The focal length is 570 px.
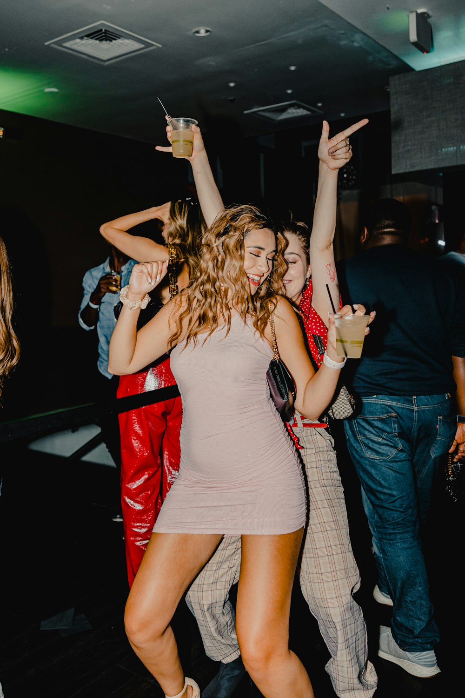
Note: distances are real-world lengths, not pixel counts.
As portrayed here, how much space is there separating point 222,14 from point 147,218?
1.70 m

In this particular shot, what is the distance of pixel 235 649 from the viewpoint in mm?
2125

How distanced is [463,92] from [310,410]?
3.33m

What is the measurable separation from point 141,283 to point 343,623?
1.28m

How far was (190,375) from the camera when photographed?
5.74 ft

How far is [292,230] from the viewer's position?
221 cm

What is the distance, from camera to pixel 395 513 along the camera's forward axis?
2.29 meters

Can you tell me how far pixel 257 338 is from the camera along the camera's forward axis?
70.1 inches

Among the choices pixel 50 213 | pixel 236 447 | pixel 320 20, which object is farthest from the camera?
pixel 50 213

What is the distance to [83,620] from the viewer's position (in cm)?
264

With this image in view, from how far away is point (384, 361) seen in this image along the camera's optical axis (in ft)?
7.76

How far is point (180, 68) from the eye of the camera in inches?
172

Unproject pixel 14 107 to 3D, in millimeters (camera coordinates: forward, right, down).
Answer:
(5078, -1954, -2162)

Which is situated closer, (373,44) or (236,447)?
(236,447)

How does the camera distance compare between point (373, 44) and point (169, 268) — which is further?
point (373, 44)

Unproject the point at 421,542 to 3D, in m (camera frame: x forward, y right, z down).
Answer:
(2.32, 0.77, 0.79)

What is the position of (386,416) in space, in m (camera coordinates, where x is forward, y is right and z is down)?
(2.31, 0.63, 0.28)

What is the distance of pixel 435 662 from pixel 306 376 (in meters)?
1.32

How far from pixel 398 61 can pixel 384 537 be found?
375 cm

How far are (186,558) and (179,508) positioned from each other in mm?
147

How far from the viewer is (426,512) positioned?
8.21 feet

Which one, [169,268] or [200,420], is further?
[169,268]

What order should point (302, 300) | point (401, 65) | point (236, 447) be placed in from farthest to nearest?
point (401, 65), point (302, 300), point (236, 447)
